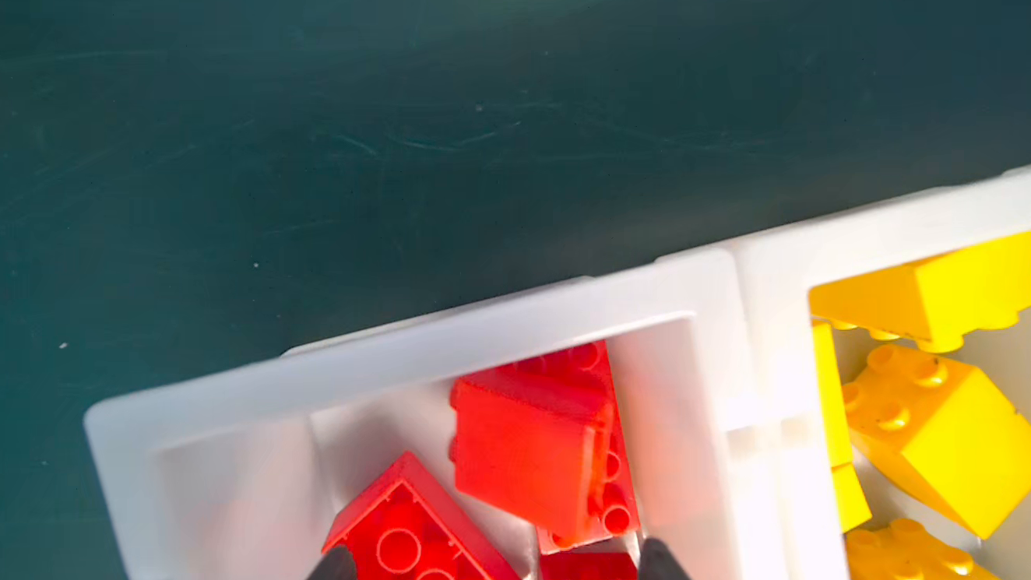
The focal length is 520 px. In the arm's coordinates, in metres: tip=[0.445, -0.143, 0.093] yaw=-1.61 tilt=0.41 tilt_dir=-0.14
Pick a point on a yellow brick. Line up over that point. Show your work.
Yellow brick: at (941, 434)
Going straight down, the gripper lands at: (479, 425)
Gap right in the picture ~ 0.135 m
Gap up in the picture ~ -0.002 m
Picture right, in the arm's axes = (cos(yaw), sin(yaw)) = (cos(-1.61), sin(-1.61)) = (-0.039, -0.999)
Picture up, in the arm's axes = (-sin(yaw), cos(yaw)) = (0.999, -0.039)
Move = gap right * picture right + gap up * picture up = 0.135 * (-0.039, -0.999) + (-0.002) * (0.999, -0.039) = (-0.007, -0.135) m
New position = tip + move = (0.445, -0.143) + (-0.007, -0.135) = (0.438, -0.278) m
Distance to move = sqrt((-0.007)**2 + (-0.135)**2) = 0.135 m
Lined up before moving (within 0.02 m)? 0.135 >= 0.02, so no
